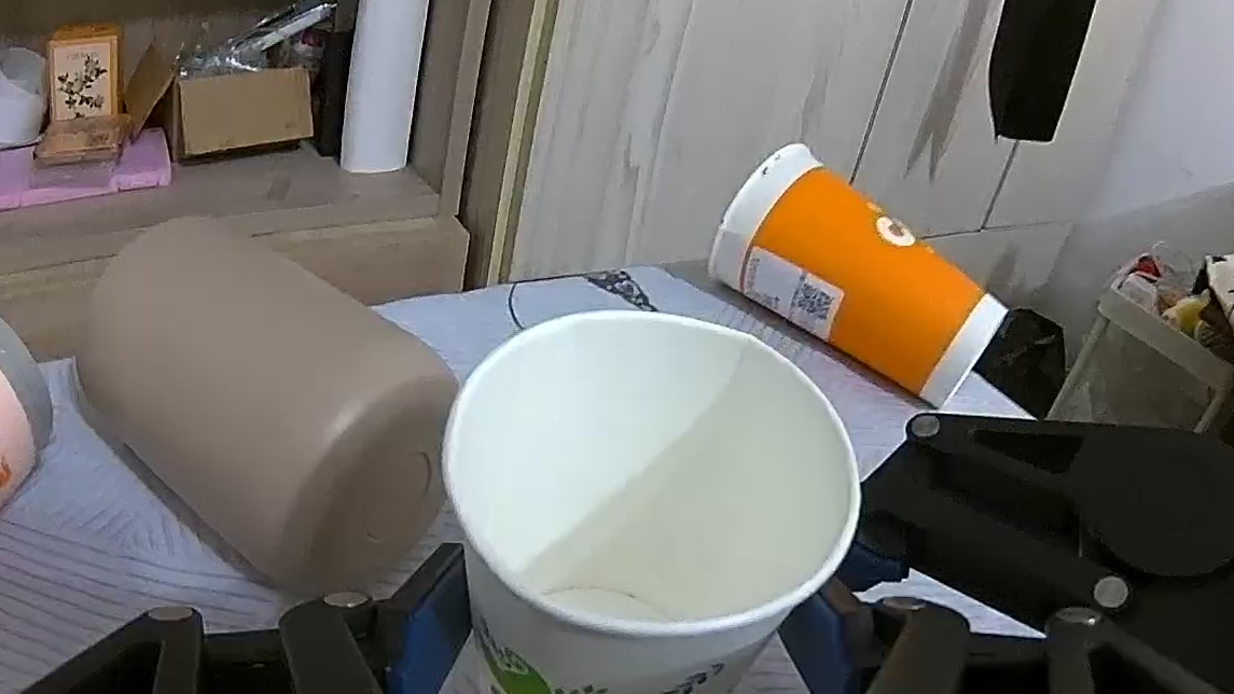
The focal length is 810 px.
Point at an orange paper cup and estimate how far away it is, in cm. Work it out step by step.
Pixel: (857, 283)
Edges: (733, 197), (986, 349)
Span in the image = √((986 − 733)² + (349 − 197)²) = 295 px
True span ≈ 13.7 cm
Distance from the camera = focal length × true span / span in the image = 810 × 13.7 / 295 = 37.6 cm
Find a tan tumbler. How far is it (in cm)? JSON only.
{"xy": [264, 402], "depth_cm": 17.7}
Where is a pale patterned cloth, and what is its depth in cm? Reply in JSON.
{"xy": [70, 574], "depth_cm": 18.5}
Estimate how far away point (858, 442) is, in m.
0.331
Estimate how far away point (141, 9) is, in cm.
60.9
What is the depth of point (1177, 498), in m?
0.133
